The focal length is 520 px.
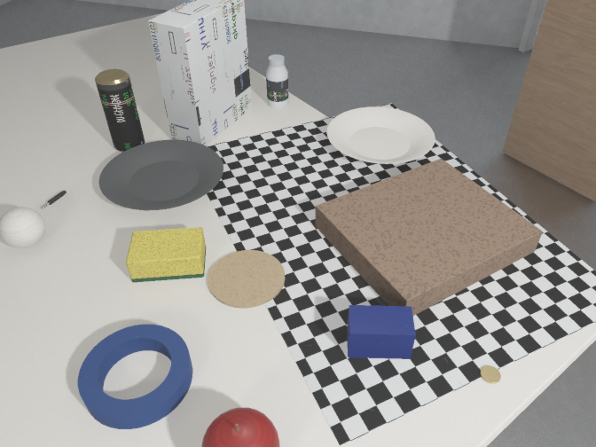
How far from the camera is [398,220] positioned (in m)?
0.714

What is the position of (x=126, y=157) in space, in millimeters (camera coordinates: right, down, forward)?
(-286, -111, 879)

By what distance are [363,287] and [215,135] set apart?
43.7 cm

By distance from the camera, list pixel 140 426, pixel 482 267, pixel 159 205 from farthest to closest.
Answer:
1. pixel 159 205
2. pixel 482 267
3. pixel 140 426

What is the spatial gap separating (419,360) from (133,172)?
55.0cm

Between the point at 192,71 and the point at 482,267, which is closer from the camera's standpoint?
the point at 482,267

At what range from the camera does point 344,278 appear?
0.688 m

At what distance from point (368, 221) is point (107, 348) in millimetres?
364

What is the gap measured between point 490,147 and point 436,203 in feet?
5.085

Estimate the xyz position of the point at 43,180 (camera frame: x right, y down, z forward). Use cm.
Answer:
(-41.3, -7.0, 86.0)

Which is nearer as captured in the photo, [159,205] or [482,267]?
[482,267]

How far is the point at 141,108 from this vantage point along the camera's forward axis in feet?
3.407

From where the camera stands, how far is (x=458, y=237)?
2.254 feet

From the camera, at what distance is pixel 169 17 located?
81.7 cm

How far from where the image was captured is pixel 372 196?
29.74 inches

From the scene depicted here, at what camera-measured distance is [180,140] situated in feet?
2.990

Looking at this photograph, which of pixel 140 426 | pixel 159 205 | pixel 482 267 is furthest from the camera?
pixel 159 205

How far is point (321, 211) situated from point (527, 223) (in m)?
0.288

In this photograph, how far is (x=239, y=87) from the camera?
97.3 cm

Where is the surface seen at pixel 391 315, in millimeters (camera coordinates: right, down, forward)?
(107, 104, 583)

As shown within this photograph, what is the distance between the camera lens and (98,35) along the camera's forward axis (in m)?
1.323

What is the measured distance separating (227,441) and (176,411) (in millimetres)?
114

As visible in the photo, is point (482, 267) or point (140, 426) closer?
point (140, 426)
